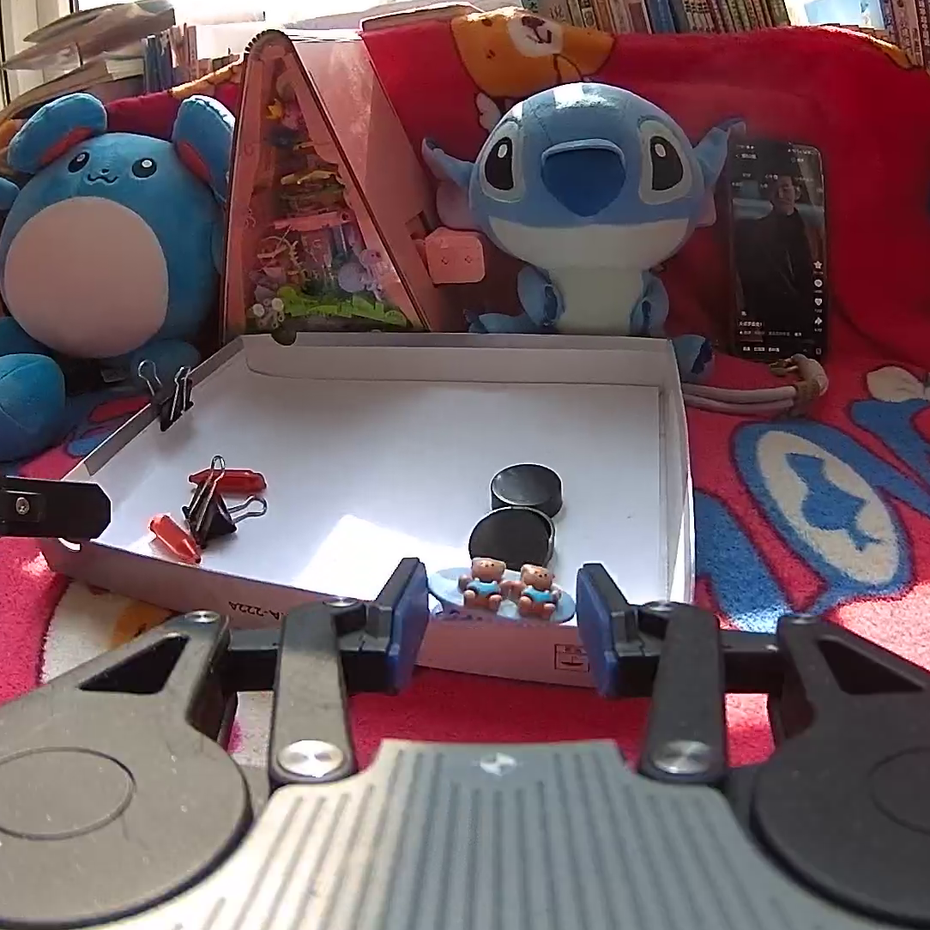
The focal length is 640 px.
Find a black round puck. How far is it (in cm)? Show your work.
Position in the image: (515, 534)
Opposite edges: (472, 532), (552, 543)
Apparent span = sqrt((552 - 472)**2 + (543 - 532)**2) = 81 px
Real span ~ 3.3 cm
Depth = focal length * real span / apparent span = 640 * 3.3 / 81 = 26.1 cm
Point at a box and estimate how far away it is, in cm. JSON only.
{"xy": [377, 441], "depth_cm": 35.1}
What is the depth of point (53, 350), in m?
0.419
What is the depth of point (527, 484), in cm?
29.6
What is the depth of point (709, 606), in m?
0.238
